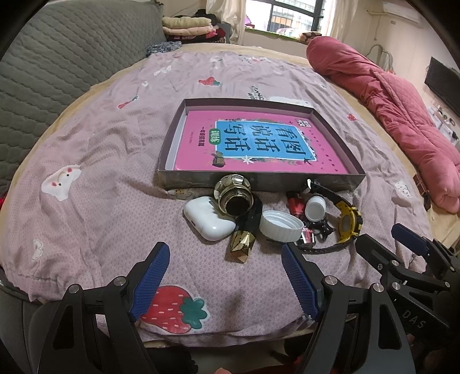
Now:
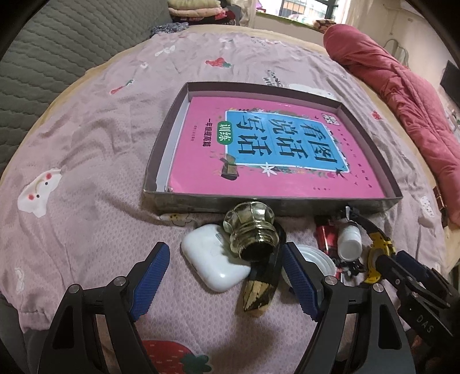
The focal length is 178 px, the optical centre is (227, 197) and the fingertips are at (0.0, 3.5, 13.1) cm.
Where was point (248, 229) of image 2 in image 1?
[229, 188]
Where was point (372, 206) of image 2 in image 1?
[335, 182]
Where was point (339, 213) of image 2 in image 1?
[304, 187]
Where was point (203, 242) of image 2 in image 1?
[199, 205]
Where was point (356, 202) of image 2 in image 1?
[320, 179]
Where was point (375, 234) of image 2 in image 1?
[340, 203]
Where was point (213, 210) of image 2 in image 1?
[206, 185]
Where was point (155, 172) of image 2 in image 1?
[164, 161]
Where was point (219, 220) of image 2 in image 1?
[211, 193]
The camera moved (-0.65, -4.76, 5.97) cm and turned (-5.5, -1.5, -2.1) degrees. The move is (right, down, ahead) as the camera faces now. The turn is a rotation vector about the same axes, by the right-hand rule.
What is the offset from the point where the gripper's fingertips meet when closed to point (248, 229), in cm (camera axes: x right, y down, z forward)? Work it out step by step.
Match in image 1: (229, 188)
Lens distortion: small
Corrected for the turn = (229, 188) rotated by (5.5, 1.5, 2.1) degrees = (234, 171)
Shift in y = 171 − 229 = -58 px
Pixels from centre = 171 − 197 = -26 px
Depth = (focal length × move down − pixels from centre × move ahead) ÷ shift = (178 × (-4.76) − (-26) × 5.97) ÷ (-58) = (-847.28 − (-155.22)) ÷ (-58) = -692.06 ÷ (-58) = 11.9 cm
Right of the camera = (x − centre x) × depth ÷ focal length = (248 − 227) × 11.9 ÷ 178 = 1.4 cm
Down from the camera = (y − centre y) × depth ÷ focal length = (229 − 197) × 11.9 ÷ 178 = 2.1 cm
From the fingertips = (right, down, depth) − fingertips = (1.4, 2.1, 11.9) − (0.0, 3.5, 13.1) = (1.4, -1.4, -1.2) cm
Between the fingers? maybe
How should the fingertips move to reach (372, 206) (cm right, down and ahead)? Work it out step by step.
Match in image 1: (335, 182)
Lens distortion: too large to triangulate
Estimated depth ≈ 15.7 cm
Right of the camera ≈ 17.0 cm
Down from the camera ≈ 1.1 cm
From the fingertips = (right, down, depth) − fingertips = (17.0, 1.1, 15.7) − (0.0, 3.5, 13.1) = (17.0, -2.4, 2.6) cm
Between the fingers? no
